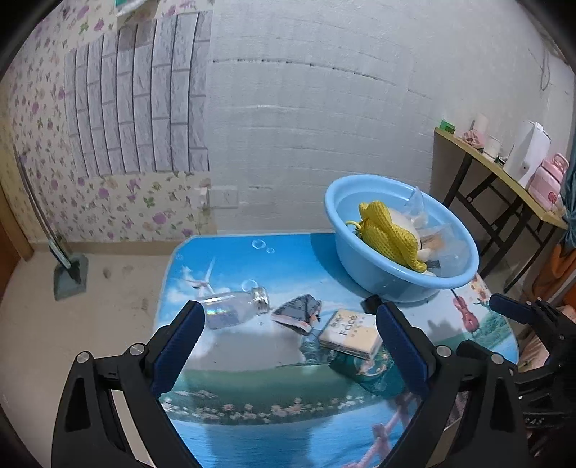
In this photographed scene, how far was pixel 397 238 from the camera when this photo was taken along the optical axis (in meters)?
0.19

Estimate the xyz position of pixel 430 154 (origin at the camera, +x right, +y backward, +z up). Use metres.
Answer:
(0.618, -0.774, 0.376)

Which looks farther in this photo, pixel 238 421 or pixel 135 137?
pixel 135 137

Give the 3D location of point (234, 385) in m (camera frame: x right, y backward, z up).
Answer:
(-0.055, -0.185, -0.147)

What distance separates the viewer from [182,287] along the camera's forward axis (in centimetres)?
26.8

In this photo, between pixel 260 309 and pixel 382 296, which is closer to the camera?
pixel 260 309

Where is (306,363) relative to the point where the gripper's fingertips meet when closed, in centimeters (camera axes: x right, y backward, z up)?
(1.9, -8.2, -9.8)

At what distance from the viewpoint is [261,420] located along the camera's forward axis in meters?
0.16

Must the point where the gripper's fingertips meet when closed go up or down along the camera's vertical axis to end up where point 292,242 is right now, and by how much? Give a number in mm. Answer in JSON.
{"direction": "up", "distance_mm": 32}

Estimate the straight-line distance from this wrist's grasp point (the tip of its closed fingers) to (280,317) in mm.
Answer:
118

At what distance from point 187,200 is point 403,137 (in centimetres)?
89.2

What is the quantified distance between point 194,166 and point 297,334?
702 mm

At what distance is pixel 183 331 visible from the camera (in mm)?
81

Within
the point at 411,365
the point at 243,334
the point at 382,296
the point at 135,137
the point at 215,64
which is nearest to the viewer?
the point at 411,365

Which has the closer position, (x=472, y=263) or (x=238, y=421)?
(x=238, y=421)

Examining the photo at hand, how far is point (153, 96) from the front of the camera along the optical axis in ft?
1.65

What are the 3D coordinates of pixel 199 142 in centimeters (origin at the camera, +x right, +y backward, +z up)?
(-30.4, -65.7, 33.3)

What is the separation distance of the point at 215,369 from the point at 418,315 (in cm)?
27.6

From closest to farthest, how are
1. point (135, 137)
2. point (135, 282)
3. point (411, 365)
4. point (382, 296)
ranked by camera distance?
point (411, 365), point (382, 296), point (135, 137), point (135, 282)

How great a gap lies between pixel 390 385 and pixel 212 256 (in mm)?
288

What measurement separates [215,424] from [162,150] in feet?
2.63

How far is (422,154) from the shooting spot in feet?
2.53

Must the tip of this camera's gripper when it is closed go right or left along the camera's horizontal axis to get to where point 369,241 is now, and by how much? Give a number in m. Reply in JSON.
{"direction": "right", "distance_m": 0.086}

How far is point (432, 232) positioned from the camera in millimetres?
245

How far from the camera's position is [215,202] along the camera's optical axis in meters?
0.83

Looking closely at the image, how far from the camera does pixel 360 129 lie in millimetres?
691

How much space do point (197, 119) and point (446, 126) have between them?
3.087 ft
